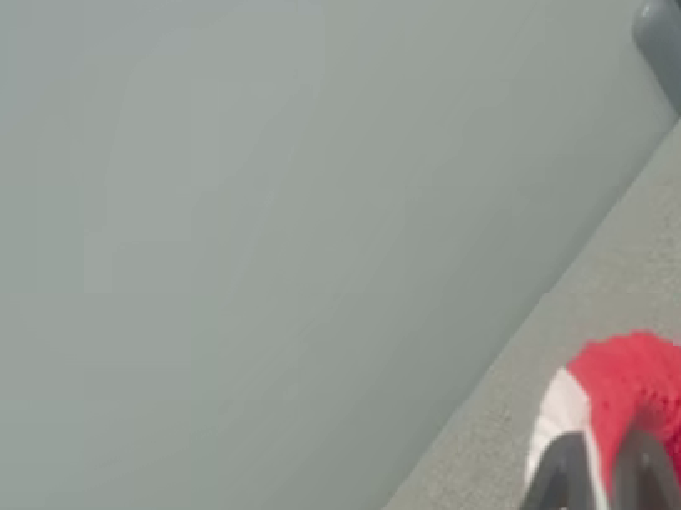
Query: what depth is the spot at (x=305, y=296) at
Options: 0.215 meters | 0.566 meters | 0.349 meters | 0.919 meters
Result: 0.566 meters
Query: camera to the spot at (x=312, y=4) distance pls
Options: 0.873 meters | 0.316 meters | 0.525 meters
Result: 0.525 meters
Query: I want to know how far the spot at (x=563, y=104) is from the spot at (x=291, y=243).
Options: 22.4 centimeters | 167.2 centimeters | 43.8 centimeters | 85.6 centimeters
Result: 22.4 centimeters
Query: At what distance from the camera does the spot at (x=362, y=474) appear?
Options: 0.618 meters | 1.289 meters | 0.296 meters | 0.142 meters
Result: 0.618 meters
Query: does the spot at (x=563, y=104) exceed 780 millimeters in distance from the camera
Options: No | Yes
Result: No
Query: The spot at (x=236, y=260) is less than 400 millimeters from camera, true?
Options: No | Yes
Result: No
